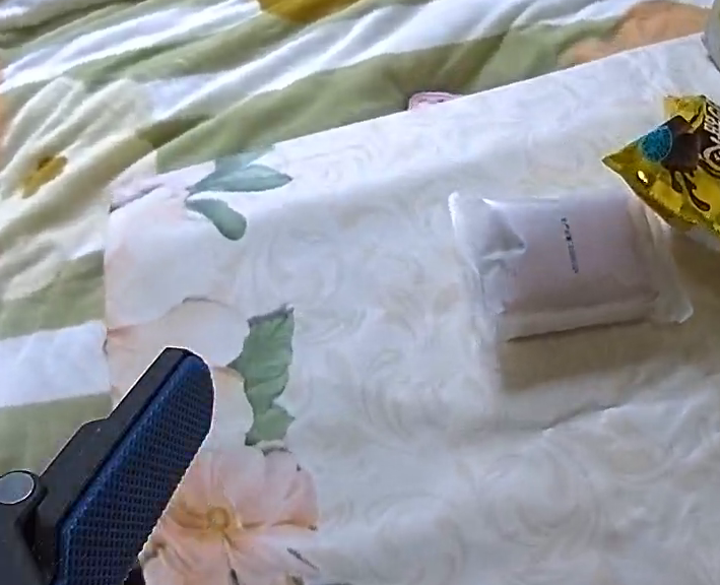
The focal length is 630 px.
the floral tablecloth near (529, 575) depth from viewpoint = 254 millimetres
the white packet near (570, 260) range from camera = 276 millimetres
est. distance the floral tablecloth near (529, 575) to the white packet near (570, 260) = 147 millimetres
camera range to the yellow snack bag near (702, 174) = 266 millimetres
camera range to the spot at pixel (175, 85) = 639 millimetres
